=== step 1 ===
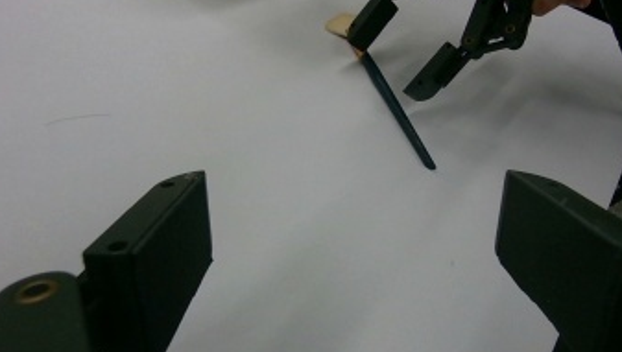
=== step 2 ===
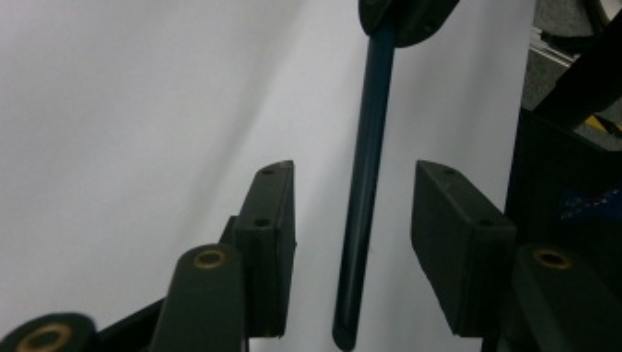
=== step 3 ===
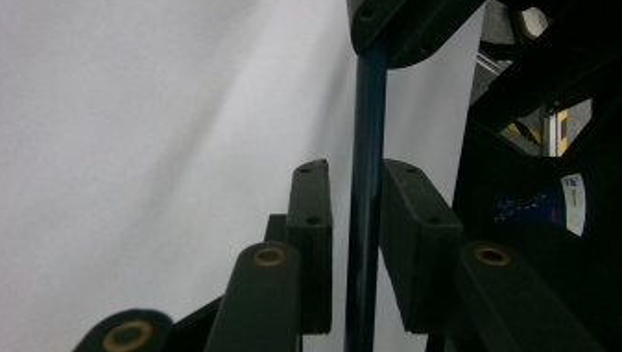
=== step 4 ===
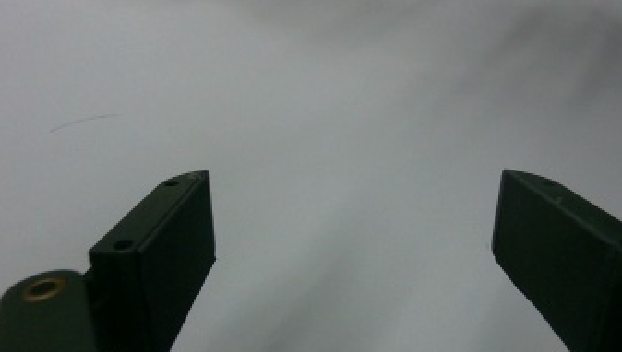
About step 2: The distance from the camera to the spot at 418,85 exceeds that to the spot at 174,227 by 5.0 cm.
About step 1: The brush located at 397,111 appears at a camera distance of 25.8 cm.
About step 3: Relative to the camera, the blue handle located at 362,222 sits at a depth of 9.6 cm.
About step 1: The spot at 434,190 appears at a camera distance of 22.6 cm.
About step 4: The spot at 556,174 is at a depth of 21.6 cm.
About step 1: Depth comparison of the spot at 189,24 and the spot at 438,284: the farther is the spot at 189,24.
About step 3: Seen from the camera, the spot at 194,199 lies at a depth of 14.0 cm.
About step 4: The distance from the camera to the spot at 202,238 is 9.1 cm.
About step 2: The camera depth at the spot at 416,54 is 20.8 cm.
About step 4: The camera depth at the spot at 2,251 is 15.5 cm.
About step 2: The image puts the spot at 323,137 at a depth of 17.9 cm.
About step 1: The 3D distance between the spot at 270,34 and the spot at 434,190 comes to 16.8 cm.
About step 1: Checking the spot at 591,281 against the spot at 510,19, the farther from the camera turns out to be the spot at 510,19.
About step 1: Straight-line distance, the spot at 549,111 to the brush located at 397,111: 13.9 cm.
